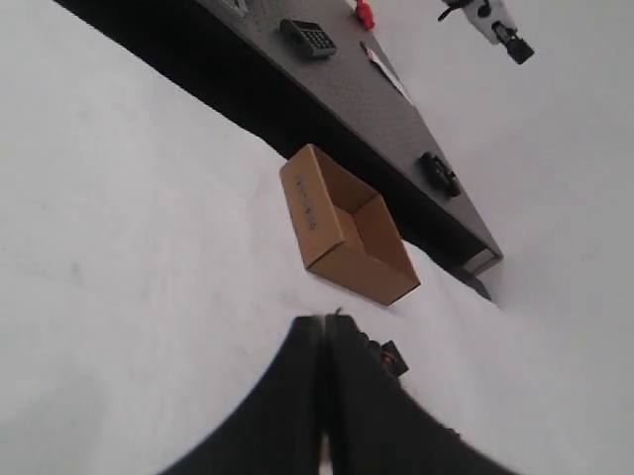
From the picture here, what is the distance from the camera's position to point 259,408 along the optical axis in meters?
0.078

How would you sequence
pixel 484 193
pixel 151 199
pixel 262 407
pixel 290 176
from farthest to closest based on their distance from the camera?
pixel 484 193
pixel 290 176
pixel 151 199
pixel 262 407

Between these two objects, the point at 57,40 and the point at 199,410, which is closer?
the point at 199,410

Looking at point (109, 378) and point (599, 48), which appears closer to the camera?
point (109, 378)

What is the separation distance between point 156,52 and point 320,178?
0.238m

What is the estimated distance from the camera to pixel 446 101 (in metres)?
1.292

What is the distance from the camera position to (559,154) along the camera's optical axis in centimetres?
102.4

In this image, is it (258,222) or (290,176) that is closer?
(258,222)

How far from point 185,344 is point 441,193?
0.681 m

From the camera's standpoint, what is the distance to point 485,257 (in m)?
0.957

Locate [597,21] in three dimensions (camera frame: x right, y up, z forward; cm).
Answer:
(60.6, 42.3, 106.8)

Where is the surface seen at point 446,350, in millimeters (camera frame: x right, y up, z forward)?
(143, -150, 546)

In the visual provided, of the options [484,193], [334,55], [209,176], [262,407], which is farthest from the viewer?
[484,193]

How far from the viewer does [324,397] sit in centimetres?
10.6

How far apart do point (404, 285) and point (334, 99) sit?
12.76 inches

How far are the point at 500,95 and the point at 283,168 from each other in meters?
0.827

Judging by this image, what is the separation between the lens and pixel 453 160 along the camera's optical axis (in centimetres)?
120.6

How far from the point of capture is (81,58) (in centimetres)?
42.1

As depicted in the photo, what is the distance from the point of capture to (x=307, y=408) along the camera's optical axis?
0.077 m

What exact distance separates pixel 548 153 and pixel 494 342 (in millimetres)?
539

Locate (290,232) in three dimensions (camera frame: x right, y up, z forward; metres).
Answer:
(-0.026, -0.015, 0.473)

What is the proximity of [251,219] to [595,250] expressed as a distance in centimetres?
73.6

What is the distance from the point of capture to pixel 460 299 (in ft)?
2.267
